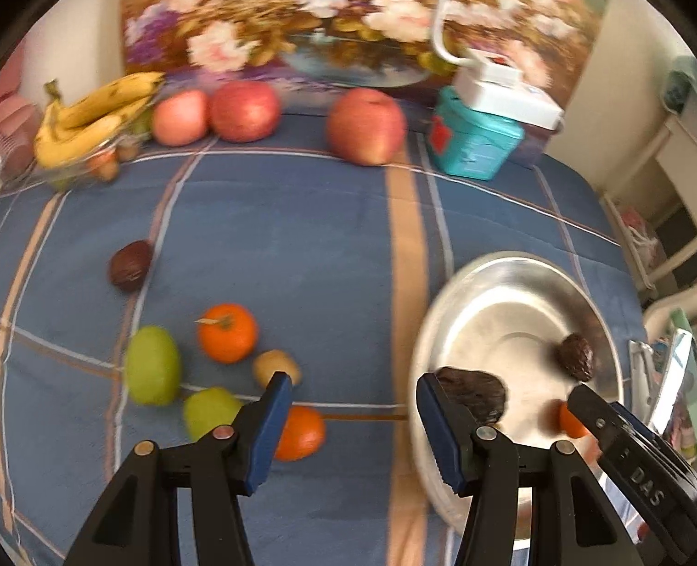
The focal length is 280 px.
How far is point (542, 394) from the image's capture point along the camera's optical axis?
17.8 cm

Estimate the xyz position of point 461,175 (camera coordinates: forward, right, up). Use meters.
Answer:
(0.271, 0.120, 0.117)

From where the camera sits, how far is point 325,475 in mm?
138

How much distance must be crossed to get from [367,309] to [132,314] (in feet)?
0.57

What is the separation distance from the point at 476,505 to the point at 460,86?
294 mm

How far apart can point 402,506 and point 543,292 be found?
0.677ft

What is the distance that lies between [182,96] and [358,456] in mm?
355

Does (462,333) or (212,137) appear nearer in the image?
(462,333)

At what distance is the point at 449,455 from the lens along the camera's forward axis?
0.212 ft

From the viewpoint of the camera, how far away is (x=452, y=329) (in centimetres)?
18.4

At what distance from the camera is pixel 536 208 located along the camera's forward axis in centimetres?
27.9

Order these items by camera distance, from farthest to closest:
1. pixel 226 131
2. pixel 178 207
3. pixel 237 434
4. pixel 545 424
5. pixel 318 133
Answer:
pixel 318 133
pixel 226 131
pixel 178 207
pixel 545 424
pixel 237 434

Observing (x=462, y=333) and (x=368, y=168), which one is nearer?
(x=462, y=333)

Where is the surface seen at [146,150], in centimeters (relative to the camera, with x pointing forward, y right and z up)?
(23.7, -23.1, 15.7)

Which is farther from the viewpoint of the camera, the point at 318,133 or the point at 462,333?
the point at 318,133

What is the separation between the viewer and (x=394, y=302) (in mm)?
190

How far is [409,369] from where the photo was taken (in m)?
0.17

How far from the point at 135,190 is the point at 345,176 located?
0.684 ft

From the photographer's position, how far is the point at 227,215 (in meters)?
0.20

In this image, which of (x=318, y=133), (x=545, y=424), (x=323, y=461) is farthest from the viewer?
(x=318, y=133)

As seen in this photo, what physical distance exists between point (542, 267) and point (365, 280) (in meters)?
0.15

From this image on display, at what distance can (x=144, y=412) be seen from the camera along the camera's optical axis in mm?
135

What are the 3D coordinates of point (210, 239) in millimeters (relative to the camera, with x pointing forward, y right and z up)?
(194, -104, 34)
